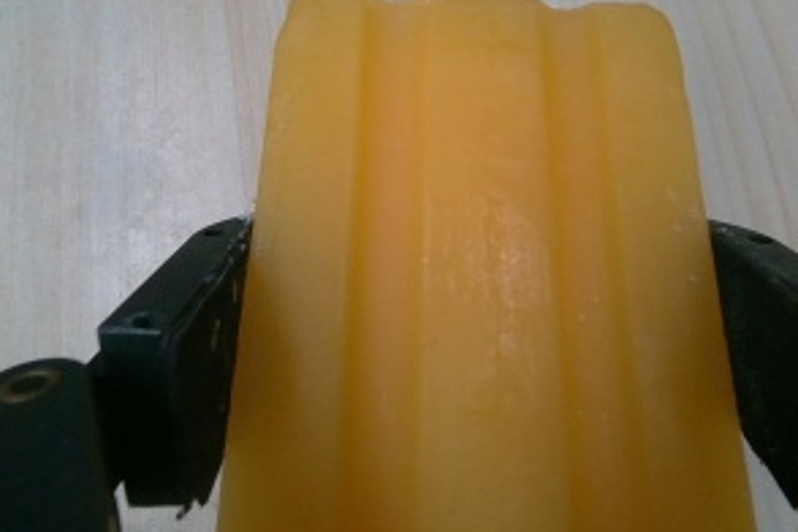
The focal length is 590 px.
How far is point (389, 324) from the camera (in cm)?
8.1
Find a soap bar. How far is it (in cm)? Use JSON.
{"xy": [484, 373], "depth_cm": 7.8}
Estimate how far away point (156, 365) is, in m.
0.063
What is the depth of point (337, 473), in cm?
7.6
